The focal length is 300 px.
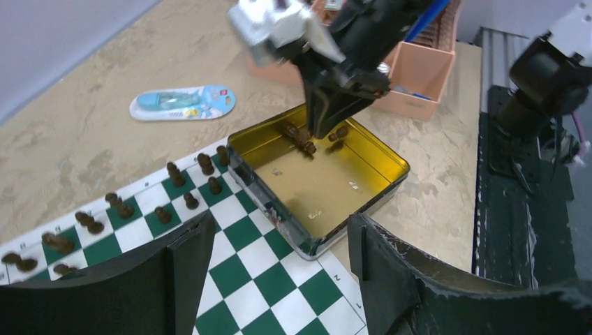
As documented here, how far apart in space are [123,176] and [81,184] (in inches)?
2.13

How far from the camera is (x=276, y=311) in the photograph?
32.3 centimetres

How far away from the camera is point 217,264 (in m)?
0.348

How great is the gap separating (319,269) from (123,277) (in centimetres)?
30.0

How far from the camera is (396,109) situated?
49.4cm

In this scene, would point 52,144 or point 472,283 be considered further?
point 52,144

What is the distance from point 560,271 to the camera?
351mm

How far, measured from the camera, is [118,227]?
1.215ft

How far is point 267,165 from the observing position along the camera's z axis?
16.58 inches

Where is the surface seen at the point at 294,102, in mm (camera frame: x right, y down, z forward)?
(-10, -114, 507)

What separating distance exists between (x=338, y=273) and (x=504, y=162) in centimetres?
30.2

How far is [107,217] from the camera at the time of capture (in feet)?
1.237

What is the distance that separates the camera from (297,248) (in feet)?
1.093

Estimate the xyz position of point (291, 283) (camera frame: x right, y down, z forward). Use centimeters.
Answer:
(-1.0, 12.8, 34.0)

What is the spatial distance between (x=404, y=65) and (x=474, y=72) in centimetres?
18.8

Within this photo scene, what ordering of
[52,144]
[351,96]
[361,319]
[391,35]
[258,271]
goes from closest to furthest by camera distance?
1. [391,35]
2. [351,96]
3. [361,319]
4. [258,271]
5. [52,144]

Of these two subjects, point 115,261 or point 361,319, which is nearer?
point 115,261
